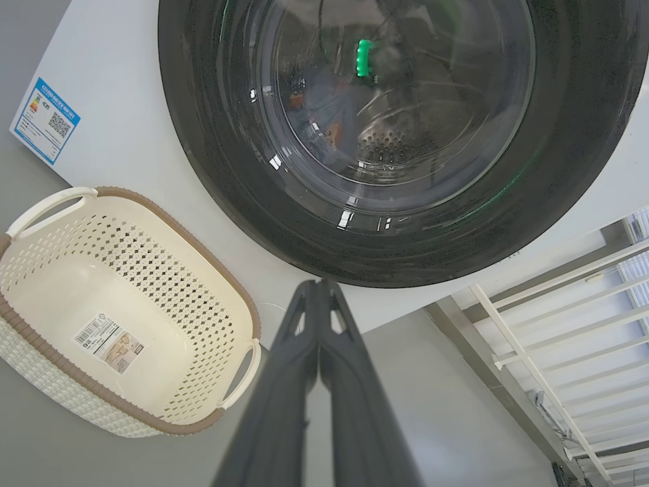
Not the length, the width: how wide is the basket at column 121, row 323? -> 29.0 centimeters
